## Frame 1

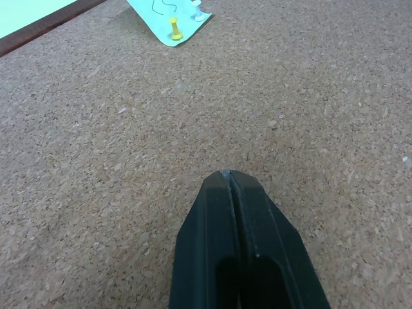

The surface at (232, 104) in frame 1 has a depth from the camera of 130 millimeters.
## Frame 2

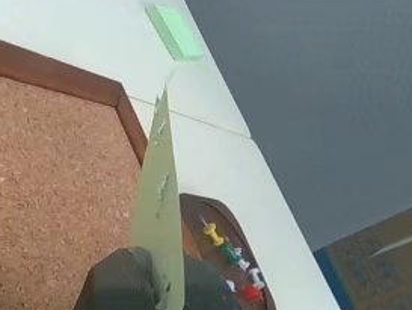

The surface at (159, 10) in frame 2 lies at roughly 521 millimeters from the camera.
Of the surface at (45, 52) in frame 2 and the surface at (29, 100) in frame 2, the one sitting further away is the surface at (45, 52) in frame 2.
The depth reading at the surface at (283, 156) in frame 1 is 110 millimeters.
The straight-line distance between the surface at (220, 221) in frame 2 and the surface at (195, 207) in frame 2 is 35 millimeters.
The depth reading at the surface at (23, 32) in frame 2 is 294 millimeters.
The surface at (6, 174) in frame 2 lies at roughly 199 millimeters from the camera.
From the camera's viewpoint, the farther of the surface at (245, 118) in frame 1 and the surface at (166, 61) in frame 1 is the surface at (166, 61) in frame 1.
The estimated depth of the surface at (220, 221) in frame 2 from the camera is 380 millimeters.
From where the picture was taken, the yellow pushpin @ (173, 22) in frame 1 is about 160 millimeters away.
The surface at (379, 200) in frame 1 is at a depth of 96 millimeters.
